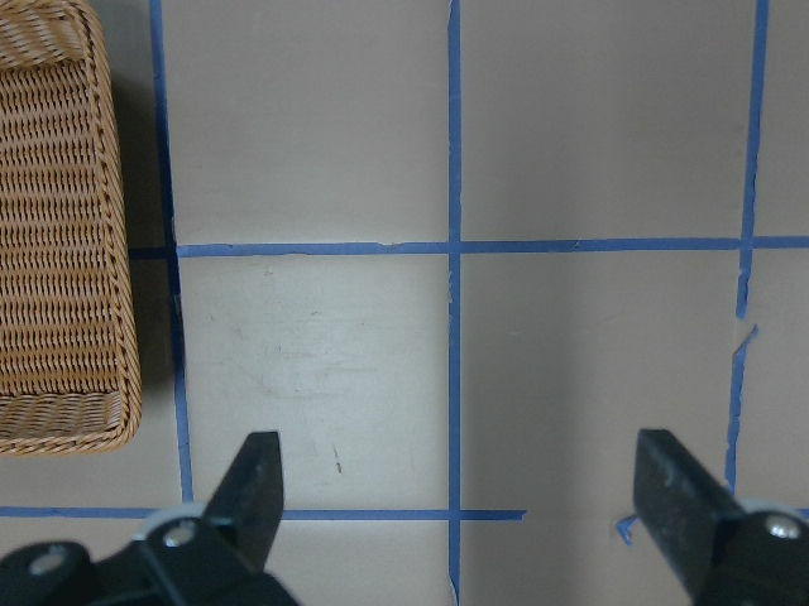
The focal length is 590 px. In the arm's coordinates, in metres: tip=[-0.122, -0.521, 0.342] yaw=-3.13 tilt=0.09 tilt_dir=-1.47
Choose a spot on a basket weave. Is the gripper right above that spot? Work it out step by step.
Basket weave: pixel (68, 347)
Going straight down, the gripper lands at: (441, 301)
Offset right in the image ≈ -0.308 m
Offset up in the image ≈ -0.033 m
Image right, in the arm's axes = (cos(yaw), sin(yaw)) = (cos(-3.13), sin(-3.13)) = (-1.000, -0.012)
Image up, in the arm's axes = (-sin(yaw), cos(yaw)) = (0.012, -1.000)
Move = offset right × image right + offset up × image up = -0.308 × (-1.000, -0.012) + (-0.033) × (0.012, -1.000) = (0.308, 0.037) m
Target = tip + move = (-0.122, -0.521) + (0.308, 0.037) = (0.186, -0.484) m
Distance to move = √(0.308² + 0.037²) = 0.310 m
Lined up (within 0.02 m)? 0.310 ≥ 0.02, so no
